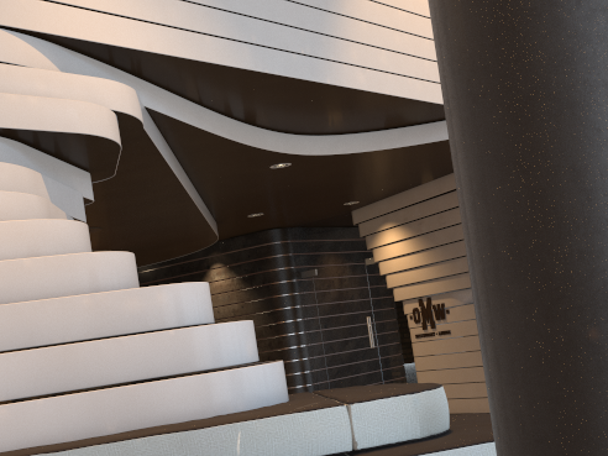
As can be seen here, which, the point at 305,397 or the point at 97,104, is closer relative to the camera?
the point at 305,397

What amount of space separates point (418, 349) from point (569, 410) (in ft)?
39.2

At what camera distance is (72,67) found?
233 inches

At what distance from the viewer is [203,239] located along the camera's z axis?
13177mm

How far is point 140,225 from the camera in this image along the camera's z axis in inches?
432

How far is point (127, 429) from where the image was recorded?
381cm

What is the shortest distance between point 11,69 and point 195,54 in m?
1.47

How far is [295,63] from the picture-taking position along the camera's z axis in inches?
294

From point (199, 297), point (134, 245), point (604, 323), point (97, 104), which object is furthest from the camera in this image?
point (134, 245)

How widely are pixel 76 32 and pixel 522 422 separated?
4579 mm

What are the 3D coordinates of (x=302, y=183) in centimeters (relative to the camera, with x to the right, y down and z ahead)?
(-2, -44, 1112)

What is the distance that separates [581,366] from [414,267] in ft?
38.8

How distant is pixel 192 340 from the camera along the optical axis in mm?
4093

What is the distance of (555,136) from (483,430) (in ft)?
7.67

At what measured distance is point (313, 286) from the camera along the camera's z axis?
48.9ft

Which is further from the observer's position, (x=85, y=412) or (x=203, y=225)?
(x=203, y=225)

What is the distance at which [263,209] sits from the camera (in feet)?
41.7

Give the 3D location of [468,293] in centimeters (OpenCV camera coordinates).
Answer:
(189, 76, 1263)

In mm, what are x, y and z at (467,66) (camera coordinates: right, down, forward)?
(253, -249, 1751)

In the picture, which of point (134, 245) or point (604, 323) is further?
point (134, 245)

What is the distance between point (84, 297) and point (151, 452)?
2.62 ft

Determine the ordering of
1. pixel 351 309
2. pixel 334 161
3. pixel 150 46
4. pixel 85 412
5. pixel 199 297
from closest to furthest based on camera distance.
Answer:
pixel 85 412 < pixel 199 297 < pixel 150 46 < pixel 334 161 < pixel 351 309

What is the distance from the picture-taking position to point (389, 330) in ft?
46.4
